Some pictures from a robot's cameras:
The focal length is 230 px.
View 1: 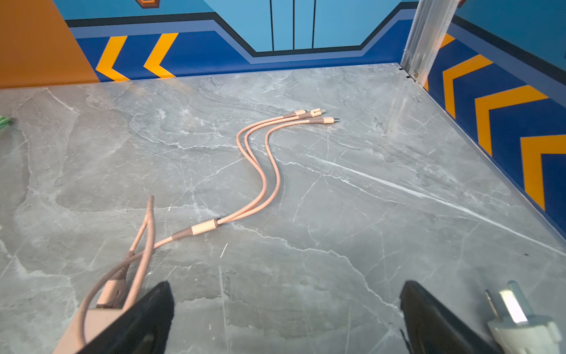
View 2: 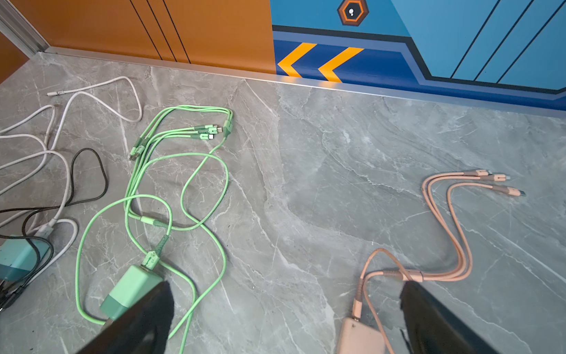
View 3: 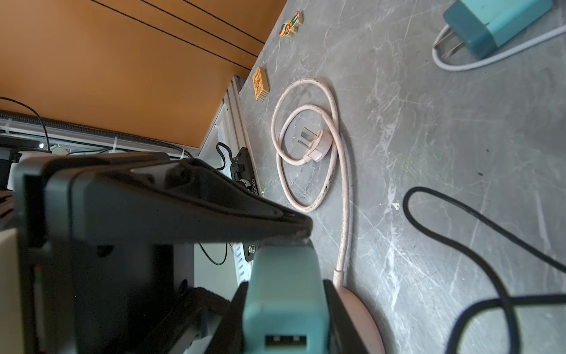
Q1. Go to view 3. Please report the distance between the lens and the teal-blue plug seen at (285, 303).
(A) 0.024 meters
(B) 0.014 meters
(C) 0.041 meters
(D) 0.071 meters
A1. (D)

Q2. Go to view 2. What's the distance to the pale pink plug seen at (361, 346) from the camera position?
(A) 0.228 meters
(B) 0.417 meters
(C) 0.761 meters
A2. (A)

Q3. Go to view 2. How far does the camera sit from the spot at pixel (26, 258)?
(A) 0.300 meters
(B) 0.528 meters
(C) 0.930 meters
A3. (A)

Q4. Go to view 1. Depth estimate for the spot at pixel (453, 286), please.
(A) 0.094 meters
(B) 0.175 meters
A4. (B)

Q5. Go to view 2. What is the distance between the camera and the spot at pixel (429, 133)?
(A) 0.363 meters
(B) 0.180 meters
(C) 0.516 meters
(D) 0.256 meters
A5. (A)

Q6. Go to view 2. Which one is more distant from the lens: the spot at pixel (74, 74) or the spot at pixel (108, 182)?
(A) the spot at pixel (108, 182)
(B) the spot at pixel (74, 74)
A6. (B)

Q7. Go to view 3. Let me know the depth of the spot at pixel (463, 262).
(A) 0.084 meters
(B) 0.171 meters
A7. (B)

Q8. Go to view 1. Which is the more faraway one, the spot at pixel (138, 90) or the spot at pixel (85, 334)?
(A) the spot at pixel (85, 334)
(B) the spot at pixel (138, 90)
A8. (B)

